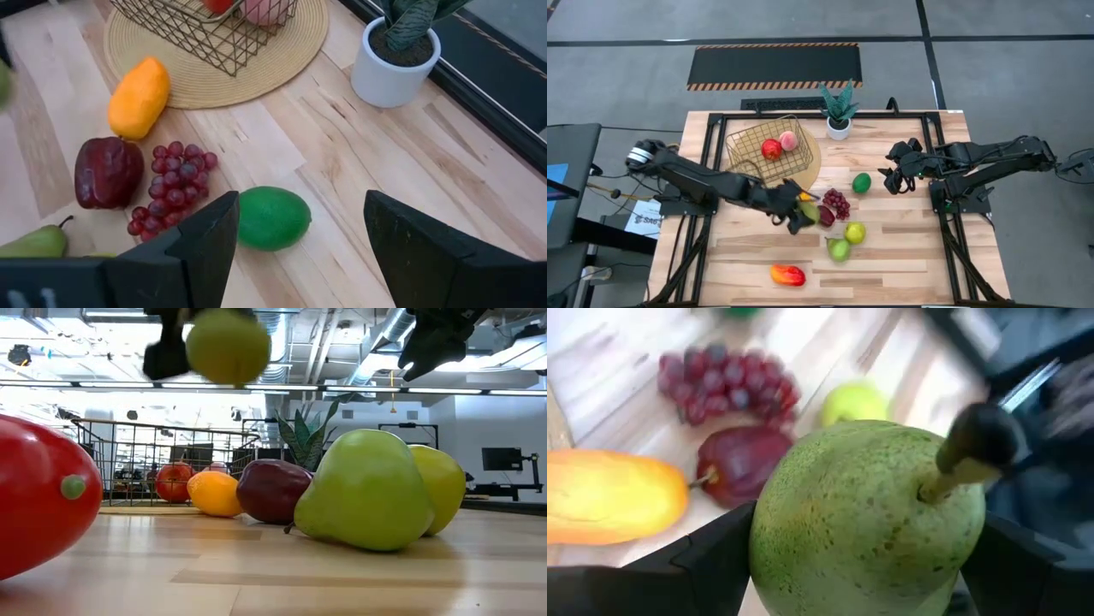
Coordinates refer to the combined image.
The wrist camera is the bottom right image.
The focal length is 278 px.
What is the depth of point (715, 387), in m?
0.225
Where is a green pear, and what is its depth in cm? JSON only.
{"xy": [863, 521], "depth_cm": 6.6}
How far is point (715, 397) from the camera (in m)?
0.227
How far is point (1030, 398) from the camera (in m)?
0.541
